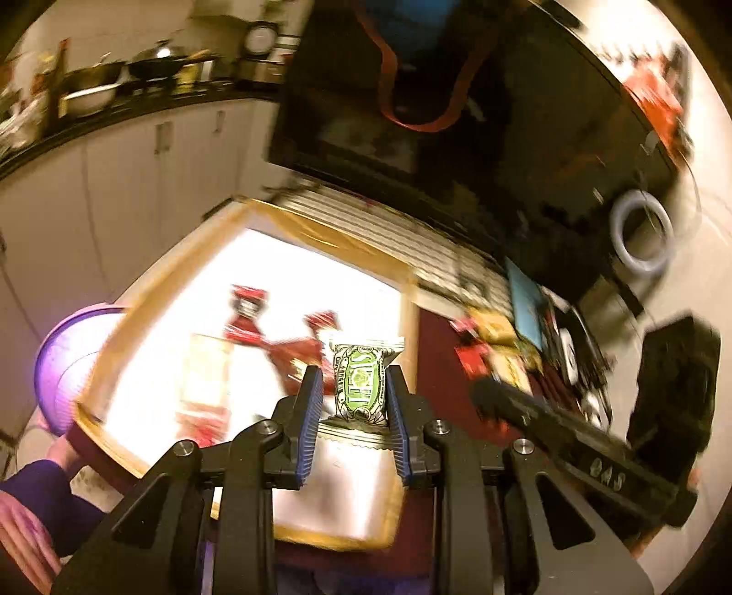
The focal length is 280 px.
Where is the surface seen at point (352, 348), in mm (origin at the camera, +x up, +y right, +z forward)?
(-22, -1, 125)

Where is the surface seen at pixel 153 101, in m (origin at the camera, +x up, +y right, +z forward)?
(0.727, -0.737, 0.637)

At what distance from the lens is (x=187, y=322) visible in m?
0.224

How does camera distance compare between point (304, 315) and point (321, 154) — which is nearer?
point (304, 315)

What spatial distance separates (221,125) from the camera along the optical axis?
1113 millimetres

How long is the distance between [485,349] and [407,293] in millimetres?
129

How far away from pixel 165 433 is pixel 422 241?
0.423 meters

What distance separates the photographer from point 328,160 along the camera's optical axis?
417 millimetres

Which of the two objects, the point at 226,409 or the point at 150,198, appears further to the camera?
the point at 150,198

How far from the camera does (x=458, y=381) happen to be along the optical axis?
0.306m

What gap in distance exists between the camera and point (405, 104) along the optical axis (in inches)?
11.77

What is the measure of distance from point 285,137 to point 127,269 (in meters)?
1.002

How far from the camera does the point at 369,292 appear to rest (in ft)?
1.152

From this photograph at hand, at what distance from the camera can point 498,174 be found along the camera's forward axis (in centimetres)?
37.6

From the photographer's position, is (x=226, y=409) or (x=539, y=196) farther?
(x=539, y=196)

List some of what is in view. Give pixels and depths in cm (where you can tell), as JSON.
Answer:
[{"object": "gold-rimmed white tray", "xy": [316, 244], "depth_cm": 35.8}, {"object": "purple bowl", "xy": [63, 362]}, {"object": "green-and-white candy packet", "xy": [361, 381], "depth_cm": 11.3}, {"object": "dark monitor", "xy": [458, 119]}]

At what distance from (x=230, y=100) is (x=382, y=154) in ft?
3.998

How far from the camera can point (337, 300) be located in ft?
1.051
